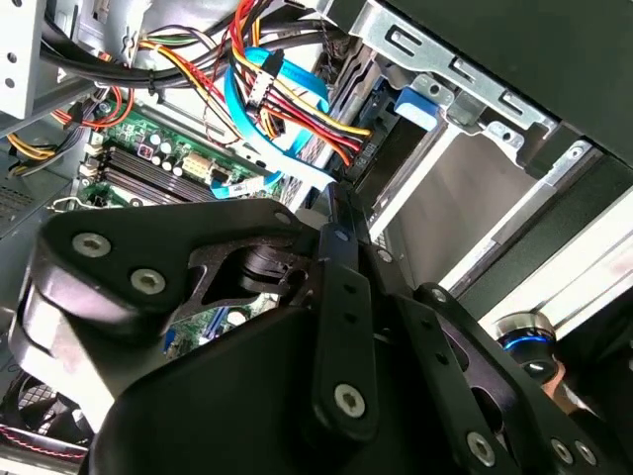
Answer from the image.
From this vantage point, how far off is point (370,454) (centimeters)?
7 cm
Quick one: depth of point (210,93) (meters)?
0.23 m
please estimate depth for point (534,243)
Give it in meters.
0.17 m
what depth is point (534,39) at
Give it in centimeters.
12 cm
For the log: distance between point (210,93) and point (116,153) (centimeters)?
14 cm
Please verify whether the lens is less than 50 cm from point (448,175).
yes
